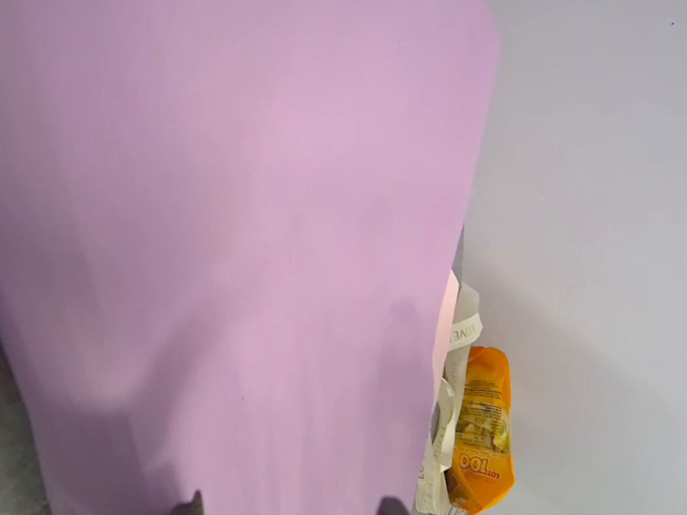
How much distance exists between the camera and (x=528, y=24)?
21.94 inches

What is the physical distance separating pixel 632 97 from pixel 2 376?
0.622 meters

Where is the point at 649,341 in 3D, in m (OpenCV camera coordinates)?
(0.355, 0.094, 0.580)

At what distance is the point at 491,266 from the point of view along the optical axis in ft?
2.029

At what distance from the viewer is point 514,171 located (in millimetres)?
588

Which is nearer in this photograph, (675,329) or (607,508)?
(675,329)

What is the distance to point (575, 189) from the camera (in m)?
0.575

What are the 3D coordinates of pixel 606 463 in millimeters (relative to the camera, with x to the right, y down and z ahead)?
(334, 252, 624)

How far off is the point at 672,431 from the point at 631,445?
4.6 centimetres

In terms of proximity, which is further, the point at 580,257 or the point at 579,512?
the point at 579,512

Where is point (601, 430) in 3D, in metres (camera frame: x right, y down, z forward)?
(0.324, 0.210, 0.617)

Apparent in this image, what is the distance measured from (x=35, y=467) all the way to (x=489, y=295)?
58.8 centimetres

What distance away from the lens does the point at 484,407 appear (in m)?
0.525

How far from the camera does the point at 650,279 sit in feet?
1.865

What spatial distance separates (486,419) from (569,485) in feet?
0.752

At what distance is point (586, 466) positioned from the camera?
0.632 metres

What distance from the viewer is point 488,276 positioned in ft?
2.045

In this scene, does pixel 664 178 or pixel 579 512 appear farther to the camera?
pixel 579 512

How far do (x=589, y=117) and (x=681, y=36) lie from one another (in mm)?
99

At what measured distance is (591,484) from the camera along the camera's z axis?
636mm

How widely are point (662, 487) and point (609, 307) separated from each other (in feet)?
0.737
